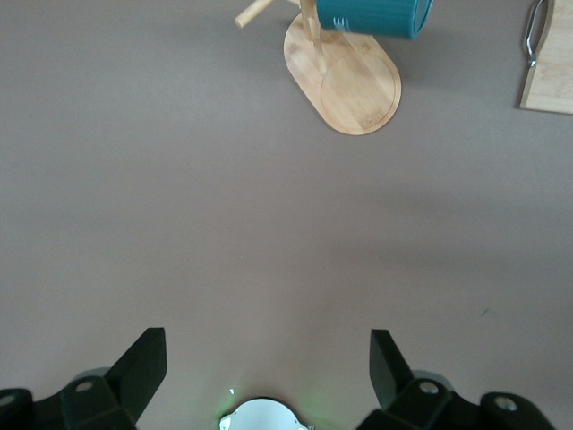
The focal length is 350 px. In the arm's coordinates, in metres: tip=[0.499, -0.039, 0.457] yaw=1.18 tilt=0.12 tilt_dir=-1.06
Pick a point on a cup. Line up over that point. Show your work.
Cup: pixel (376, 16)
Spot straight below the gripper: (303, 205)
Offset right in the image ≈ 0.082 m
Offset up in the image ≈ 0.216 m
Image right, in the arm's axes = (cos(yaw), sin(yaw)) = (cos(1.18), sin(1.18)) = (0.381, 0.925)
Image up, in the arm's axes = (-sin(yaw), cos(yaw)) = (-0.925, 0.381)
Move = offset right × image right + offset up × image up = 0.082 × (0.381, 0.925) + 0.216 × (-0.925, 0.381) = (-0.169, 0.158) m
Target = tip + move = (0.499, -0.039) + (-0.169, 0.158) = (0.330, 0.119) m
Length of the move = √((-0.169)² + 0.158²) = 0.231 m
Lined up to begin with (within 0.02 m)? 0.231 ≥ 0.02, so no
